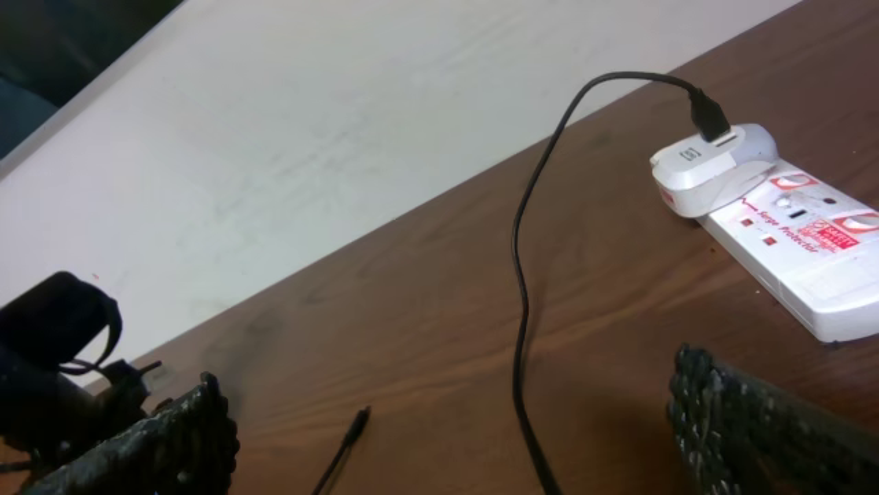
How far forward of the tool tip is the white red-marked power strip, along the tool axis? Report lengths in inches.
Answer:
6.2
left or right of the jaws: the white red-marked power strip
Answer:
right
